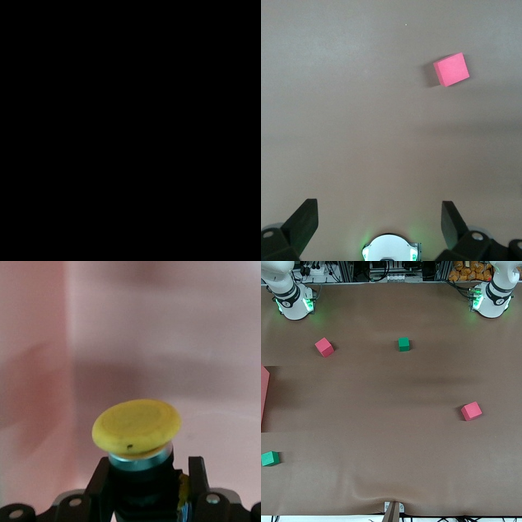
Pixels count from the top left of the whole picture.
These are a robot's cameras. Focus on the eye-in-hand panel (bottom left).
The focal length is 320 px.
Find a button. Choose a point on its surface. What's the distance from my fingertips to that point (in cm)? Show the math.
Where the fingertips would meet: at (152, 473), depth ≈ 16.4 cm
Button: at (138, 436), depth ≈ 13.2 cm
Forward = object depth − fingertip depth = 13.2 − 16.4 = -3.2 cm
Right of the fingertips ≈ -0.4 cm
Down from the fingertips ≈ -2.7 cm
Distance = √(forward² + right² + down²) = √((-3.2)² + (-0.4)² + (-2.7)²) = 4.2 cm
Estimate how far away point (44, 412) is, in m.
0.26
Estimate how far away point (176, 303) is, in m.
0.25
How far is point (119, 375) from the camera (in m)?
0.28
